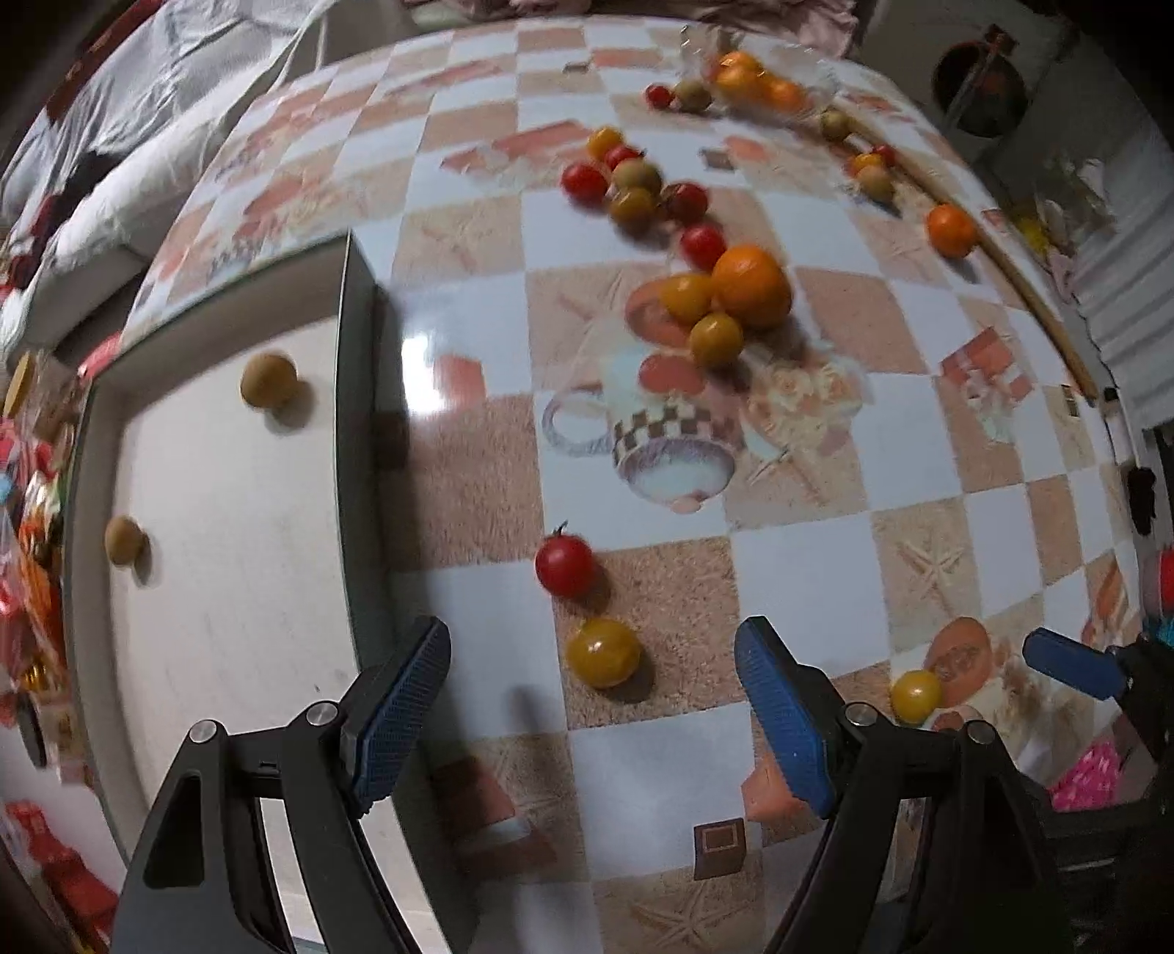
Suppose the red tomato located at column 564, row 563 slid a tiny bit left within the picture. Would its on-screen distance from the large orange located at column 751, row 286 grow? Yes.
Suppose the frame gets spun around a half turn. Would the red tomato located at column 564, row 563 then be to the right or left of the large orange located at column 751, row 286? Right.
